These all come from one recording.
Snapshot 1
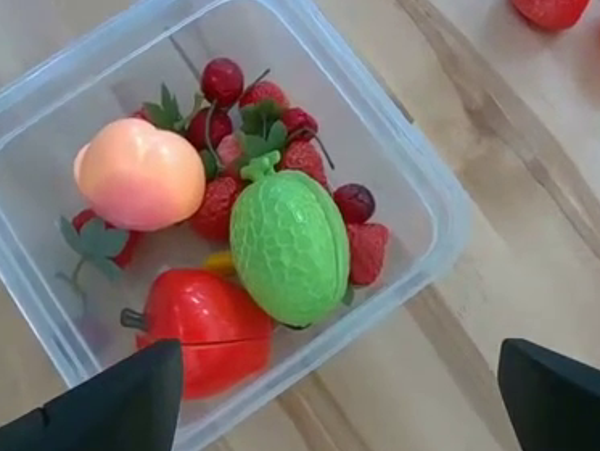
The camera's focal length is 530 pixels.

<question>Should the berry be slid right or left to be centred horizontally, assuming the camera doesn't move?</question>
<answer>right</answer>
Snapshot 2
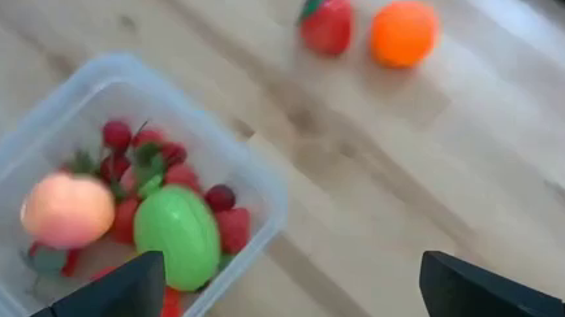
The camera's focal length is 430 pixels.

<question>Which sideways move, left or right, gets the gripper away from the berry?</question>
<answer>right</answer>
